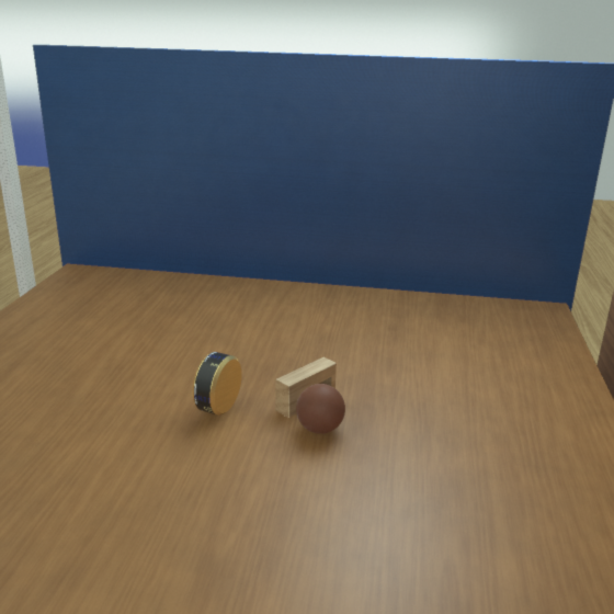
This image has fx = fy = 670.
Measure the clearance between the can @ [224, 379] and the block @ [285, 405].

2.3 in

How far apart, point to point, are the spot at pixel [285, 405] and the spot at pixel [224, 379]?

3.7 in

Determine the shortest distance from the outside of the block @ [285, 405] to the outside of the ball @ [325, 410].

0.7 in

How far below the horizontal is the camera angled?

24 degrees

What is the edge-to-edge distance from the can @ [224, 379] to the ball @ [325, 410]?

3.9 in

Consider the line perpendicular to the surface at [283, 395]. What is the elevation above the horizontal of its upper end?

0 degrees

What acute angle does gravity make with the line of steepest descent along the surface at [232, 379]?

0 degrees

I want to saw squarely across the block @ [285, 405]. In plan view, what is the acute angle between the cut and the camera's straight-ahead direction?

45 degrees

